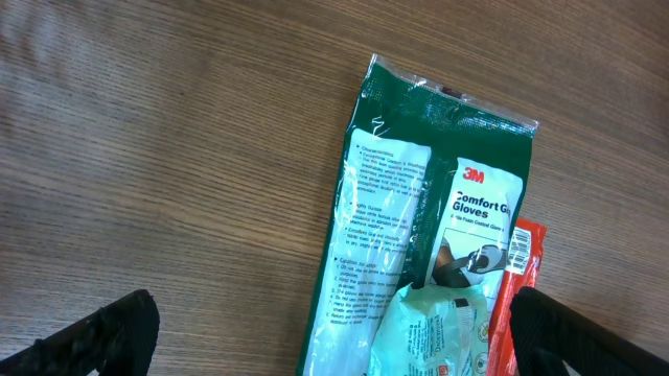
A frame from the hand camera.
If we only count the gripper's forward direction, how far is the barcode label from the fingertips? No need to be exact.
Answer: 13 centimetres
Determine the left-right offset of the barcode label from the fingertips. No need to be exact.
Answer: right: 13 centimetres
